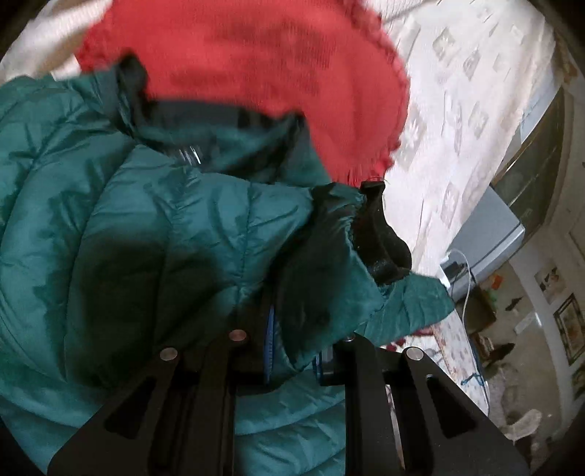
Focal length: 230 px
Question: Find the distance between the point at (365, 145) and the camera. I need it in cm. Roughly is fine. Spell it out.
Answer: Twenty-nine centimetres

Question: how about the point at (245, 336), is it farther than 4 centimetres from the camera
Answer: Yep

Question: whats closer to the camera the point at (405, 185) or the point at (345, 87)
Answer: The point at (345, 87)

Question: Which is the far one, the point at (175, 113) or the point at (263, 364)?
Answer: The point at (175, 113)

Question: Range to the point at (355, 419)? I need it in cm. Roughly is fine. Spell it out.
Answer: Four centimetres

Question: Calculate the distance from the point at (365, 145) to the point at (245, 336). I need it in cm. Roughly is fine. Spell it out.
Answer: Thirty centimetres

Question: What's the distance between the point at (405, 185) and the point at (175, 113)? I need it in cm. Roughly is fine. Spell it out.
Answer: Thirty-nine centimetres

